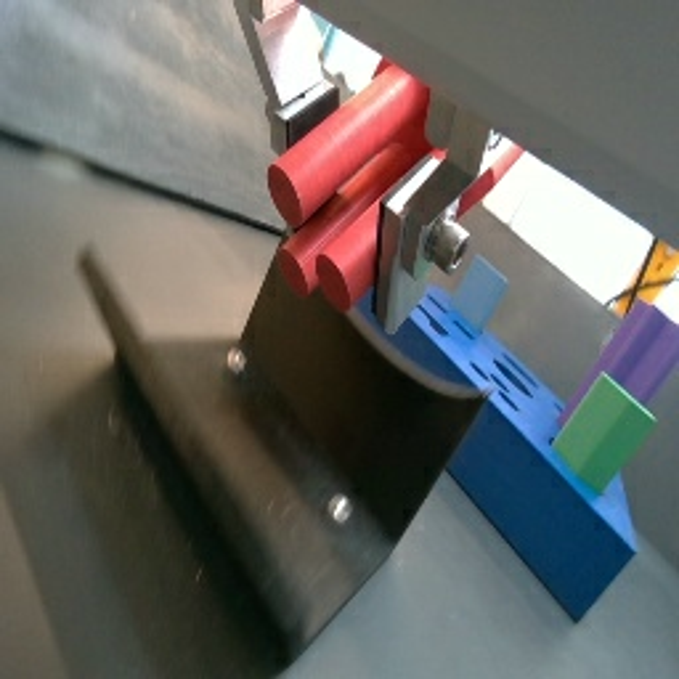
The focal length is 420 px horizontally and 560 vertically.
### how far behind point (x=147, y=404), depth-wise, is point (x=510, y=401)?
Point (x=510, y=401) sits 0.144 meters further back.

### What depth would a depth sensor at the camera report for point (x=232, y=266)?
0.318 meters.

### Check: point (x=372, y=176) nearer than 0.071 meters to camera? Write 1 for yes and 0 for no.
0

### Could you estimate how far point (x=457, y=441) is from the camera?
0.174 meters from the camera.

### How far from the camera would you say point (x=393, y=94) is?
That's 0.126 meters.

### Taking depth into account, what's the distance between point (x=372, y=176) and point (x=457, y=441)?
I get 0.093 meters.

### How far does point (x=229, y=298) lie from the point of view of this shot?
0.279 meters from the camera.

